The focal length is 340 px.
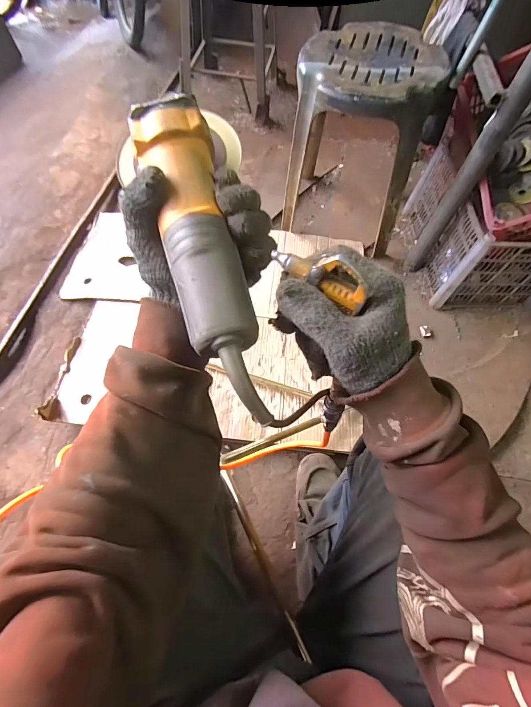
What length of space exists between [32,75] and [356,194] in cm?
159.8

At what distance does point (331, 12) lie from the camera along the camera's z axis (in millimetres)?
1313

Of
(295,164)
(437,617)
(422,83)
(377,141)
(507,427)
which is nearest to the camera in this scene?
(437,617)

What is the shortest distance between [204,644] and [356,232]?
3.431 ft

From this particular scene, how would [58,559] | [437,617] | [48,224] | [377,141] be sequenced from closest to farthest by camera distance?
[58,559], [437,617], [48,224], [377,141]

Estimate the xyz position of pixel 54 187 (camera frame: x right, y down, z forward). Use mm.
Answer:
(-686, -540, 1108)

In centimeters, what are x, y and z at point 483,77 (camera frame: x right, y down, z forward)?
(41.9, -53.1, 65.6)

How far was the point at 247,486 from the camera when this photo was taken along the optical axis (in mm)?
725

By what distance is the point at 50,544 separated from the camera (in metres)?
0.23

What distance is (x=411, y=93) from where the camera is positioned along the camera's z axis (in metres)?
0.67

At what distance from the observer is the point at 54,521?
9.48 inches

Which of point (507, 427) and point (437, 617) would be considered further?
point (507, 427)

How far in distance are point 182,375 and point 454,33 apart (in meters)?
1.04

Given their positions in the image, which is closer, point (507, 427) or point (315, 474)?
point (315, 474)

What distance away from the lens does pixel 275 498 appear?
2.381 ft

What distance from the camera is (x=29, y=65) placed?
1.59 metres

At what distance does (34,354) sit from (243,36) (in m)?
1.49

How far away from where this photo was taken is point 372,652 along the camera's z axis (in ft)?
1.13

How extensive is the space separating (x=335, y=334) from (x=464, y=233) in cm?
77.3

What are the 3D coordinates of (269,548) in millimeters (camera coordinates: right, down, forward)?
(8, 383, 669)

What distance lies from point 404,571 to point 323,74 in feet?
2.84

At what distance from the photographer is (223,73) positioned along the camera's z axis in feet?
4.46

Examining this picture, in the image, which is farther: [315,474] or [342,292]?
[315,474]
